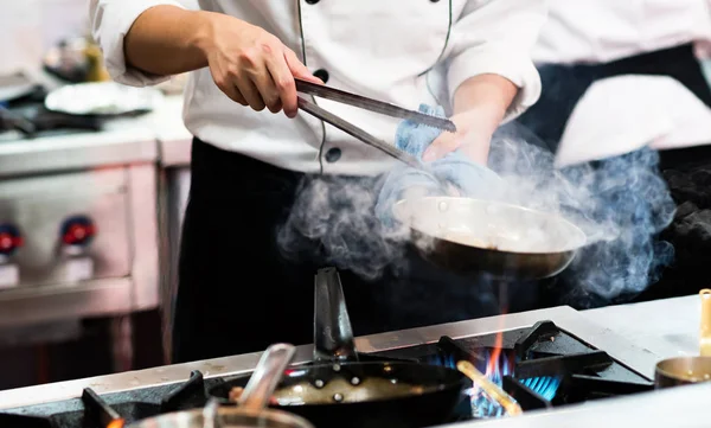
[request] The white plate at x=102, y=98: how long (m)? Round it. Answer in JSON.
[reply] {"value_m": 0.25}
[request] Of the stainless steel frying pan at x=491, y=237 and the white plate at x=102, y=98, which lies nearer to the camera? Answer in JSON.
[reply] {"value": "stainless steel frying pan"}
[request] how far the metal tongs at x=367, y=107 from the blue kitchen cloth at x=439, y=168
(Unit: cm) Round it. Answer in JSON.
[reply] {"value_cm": 19}
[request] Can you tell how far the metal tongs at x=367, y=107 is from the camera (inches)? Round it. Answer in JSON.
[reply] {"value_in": 73}
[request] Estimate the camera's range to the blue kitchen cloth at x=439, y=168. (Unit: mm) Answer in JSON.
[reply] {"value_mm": 2005}
